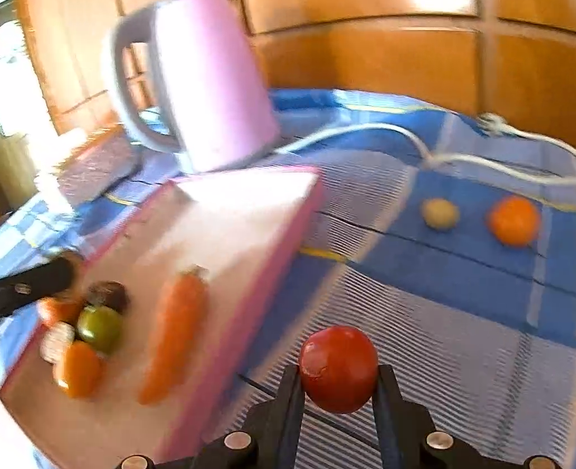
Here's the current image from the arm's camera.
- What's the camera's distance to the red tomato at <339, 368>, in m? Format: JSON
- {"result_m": 0.102}
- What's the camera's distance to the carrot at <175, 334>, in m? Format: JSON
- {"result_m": 0.195}
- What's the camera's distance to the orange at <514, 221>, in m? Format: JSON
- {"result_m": 0.216}
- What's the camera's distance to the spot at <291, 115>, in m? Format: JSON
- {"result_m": 0.551}
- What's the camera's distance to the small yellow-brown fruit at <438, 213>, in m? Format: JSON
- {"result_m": 0.252}
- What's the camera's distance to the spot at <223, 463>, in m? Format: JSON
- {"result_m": 0.065}
